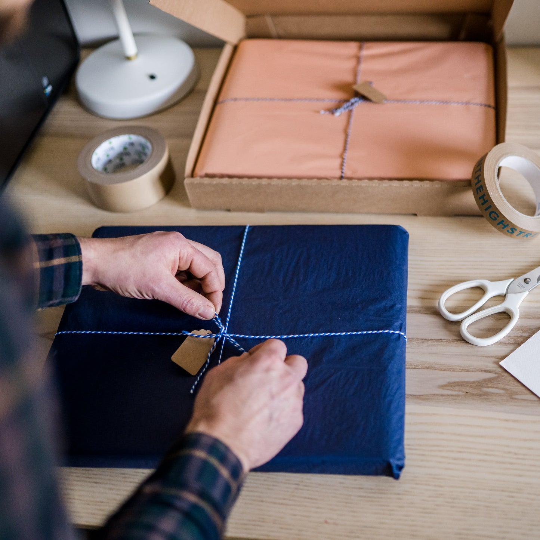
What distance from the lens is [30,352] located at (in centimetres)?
27

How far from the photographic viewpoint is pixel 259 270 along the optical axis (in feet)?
2.33

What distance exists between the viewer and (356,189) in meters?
0.75

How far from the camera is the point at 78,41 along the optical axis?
3.71 ft

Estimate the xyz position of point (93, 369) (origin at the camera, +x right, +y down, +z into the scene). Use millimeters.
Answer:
(-219, 124, 646)

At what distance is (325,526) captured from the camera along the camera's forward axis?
0.54m

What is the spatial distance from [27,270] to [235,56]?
719 mm

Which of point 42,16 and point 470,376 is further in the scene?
point 42,16

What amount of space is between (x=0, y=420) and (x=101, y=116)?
0.86 meters

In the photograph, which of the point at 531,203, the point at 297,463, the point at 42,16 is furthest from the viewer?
the point at 42,16

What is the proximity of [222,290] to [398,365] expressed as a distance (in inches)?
9.5

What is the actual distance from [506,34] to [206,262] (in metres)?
0.76

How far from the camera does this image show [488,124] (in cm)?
80

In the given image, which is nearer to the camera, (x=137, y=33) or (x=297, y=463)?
(x=297, y=463)

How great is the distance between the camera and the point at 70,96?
1062mm

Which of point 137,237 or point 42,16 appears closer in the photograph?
point 137,237

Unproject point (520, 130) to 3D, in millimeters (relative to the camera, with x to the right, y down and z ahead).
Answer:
(417, -232, 863)

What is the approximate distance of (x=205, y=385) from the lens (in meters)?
0.53

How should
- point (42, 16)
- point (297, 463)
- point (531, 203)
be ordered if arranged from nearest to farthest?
point (297, 463) < point (531, 203) < point (42, 16)

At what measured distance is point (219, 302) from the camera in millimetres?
661

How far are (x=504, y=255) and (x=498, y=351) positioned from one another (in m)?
0.16

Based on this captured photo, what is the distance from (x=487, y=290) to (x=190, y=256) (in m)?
0.39

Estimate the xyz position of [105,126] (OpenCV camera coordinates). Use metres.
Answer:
(-0.32, -0.28, 0.99)
